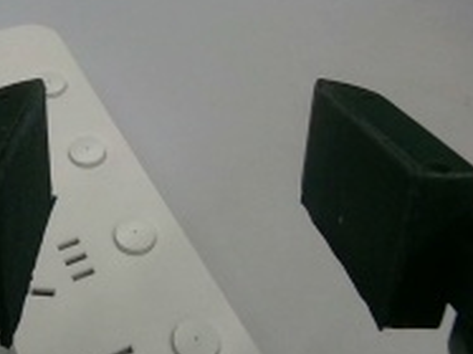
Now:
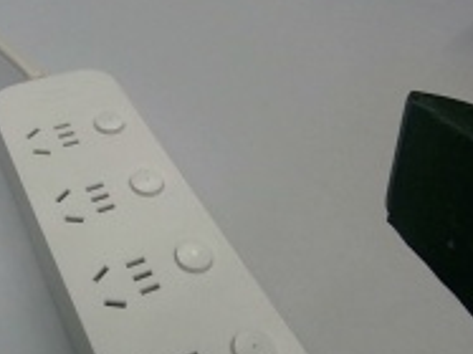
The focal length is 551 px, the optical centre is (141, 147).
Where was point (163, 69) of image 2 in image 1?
[120, 23]
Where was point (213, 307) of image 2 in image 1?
[154, 293]
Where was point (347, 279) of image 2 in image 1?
[310, 253]
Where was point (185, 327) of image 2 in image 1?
[121, 317]
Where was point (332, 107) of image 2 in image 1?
[303, 63]
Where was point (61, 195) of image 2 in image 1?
out of view
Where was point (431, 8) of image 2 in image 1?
out of view
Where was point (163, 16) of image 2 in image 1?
out of view
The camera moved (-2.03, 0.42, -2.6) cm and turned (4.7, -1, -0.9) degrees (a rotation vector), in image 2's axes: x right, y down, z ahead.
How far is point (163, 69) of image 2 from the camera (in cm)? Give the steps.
Same point in image 1: (120, 23)
Lens distortion: small
Corrected for the turn = (120, 23) rotated by (-4.7, 1, 0.9) degrees = (131, 70)
Disparity in x = 131 - 163 = -32 px
Pixels from centre = 131 - 141 = -10 px
Depth = (focal length × move right - pixels from centre × move ahead) / disparity = (551 × (-2.03) - (-10) × (-2.6)) / (-32) = (-1118.53 - 26) / (-32) = -1144.53 / (-32) = 35.8 cm
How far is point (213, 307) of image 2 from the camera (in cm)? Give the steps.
Same point in image 1: (154, 293)
Lens distortion: small
Corrected for the turn = (154, 293) rotated by (-4.7, 1, 0.9) degrees = (161, 343)
Disparity in x = 161 - 213 = -52 px
Pixels from centre = 161 - 141 = 20 px
Depth = (focal length × move right - pixels from centre × move ahead) / disparity = (551 × (-2.03) - 20 × (-2.6)) / (-52) = (-1118.53 - (-52)) / (-52) = -1066.53 / (-52) = 20.5 cm
